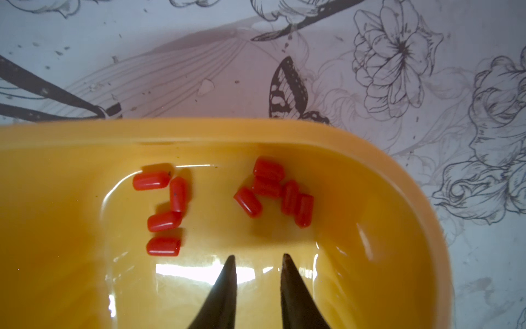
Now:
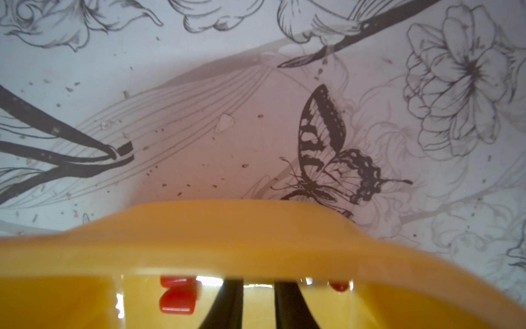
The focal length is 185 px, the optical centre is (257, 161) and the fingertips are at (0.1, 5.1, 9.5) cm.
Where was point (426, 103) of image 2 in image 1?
[369, 74]
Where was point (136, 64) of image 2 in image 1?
[125, 32]
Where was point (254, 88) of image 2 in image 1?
[231, 57]
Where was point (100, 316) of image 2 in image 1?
[89, 265]
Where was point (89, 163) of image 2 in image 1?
[79, 122]
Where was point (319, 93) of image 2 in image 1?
[286, 63]
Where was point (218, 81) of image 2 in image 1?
[200, 51]
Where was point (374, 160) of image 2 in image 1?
[330, 120]
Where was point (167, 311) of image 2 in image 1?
[154, 253]
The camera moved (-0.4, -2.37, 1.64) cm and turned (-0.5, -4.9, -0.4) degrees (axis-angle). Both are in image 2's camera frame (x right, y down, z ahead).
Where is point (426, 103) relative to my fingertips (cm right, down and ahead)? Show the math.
Same point in image 1: (369, 74)
Lens distortion: small, but non-square pixels can throw off triangulation
Depth ≈ 9.0 cm
Right of the camera ≈ 8.2 cm
Down from the camera ≈ -2.6 cm
Offset = (right, down, depth) − fingertips = (8.2, -2.6, 9.0) − (0.1, 5.1, 9.5) = (8.1, -7.7, -0.5) cm
If I closed now, would that point be between the fingertips? no
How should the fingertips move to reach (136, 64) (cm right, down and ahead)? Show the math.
Same point in image 1: (125, 32)
Lens distortion: small, but non-square pixels can throw off triangulation
Depth ≈ 9.4 cm
Right of the camera ≈ -6.2 cm
Down from the camera ≈ -4.6 cm
Offset = (right, down, depth) − fingertips = (-6.2, -4.6, 9.4) − (0.1, 5.1, 9.5) = (-6.3, -9.7, -0.1) cm
If I closed now, would that point be between the fingertips? no
